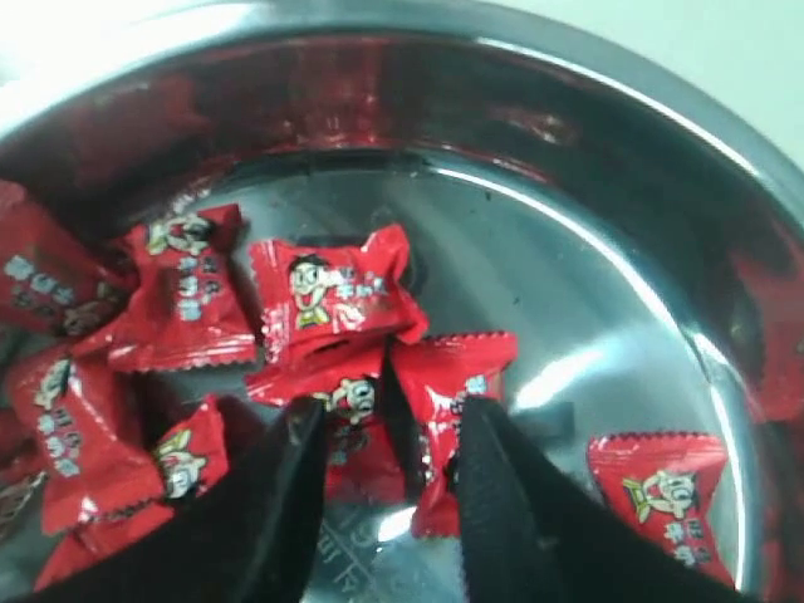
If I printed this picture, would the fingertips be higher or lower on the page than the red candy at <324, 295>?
lower
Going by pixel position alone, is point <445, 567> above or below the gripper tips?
below
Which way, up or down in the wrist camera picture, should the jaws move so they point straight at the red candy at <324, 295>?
up
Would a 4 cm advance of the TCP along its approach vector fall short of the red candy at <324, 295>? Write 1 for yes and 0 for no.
0
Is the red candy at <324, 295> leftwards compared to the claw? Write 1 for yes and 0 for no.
1
